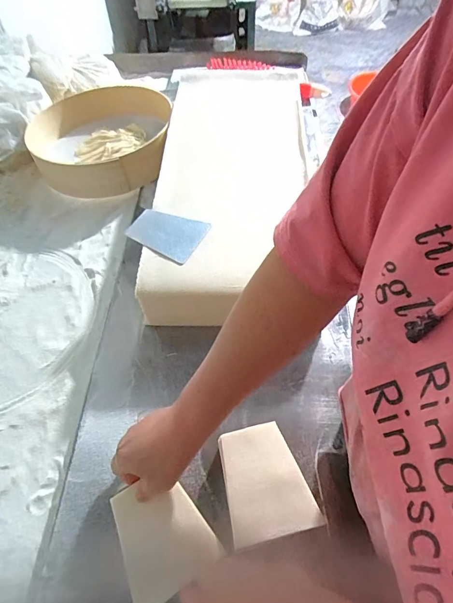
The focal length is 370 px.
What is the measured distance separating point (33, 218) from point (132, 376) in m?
0.41

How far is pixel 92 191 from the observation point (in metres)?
0.71

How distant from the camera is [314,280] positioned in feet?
0.99

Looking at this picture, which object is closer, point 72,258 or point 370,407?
point 370,407

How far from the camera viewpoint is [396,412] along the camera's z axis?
0.21 m

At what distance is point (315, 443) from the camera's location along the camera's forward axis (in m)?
0.45

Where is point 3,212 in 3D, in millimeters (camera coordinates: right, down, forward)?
(-424, -169, 704)

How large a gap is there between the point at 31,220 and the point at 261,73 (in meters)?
0.62

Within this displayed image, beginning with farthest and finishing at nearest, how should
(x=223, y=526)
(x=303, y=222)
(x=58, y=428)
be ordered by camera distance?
1. (x=58, y=428)
2. (x=223, y=526)
3. (x=303, y=222)

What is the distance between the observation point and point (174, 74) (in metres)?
1.09

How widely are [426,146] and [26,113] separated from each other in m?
0.82

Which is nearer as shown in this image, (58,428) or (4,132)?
(58,428)

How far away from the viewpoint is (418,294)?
0.19 m

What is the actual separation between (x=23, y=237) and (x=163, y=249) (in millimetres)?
330

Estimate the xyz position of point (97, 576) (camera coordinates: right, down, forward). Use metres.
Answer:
(-0.129, 0.277, 0.373)

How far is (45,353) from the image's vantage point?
54.0 centimetres

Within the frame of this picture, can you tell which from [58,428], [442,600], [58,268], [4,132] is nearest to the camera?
[442,600]

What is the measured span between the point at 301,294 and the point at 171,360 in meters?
0.26

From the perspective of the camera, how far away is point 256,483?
0.38 metres

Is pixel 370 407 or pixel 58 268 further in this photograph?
pixel 58 268

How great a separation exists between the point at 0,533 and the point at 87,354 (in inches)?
8.87

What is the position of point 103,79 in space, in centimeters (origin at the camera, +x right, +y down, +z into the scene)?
(-34.4, -62.0, 103.4)

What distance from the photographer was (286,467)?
391mm
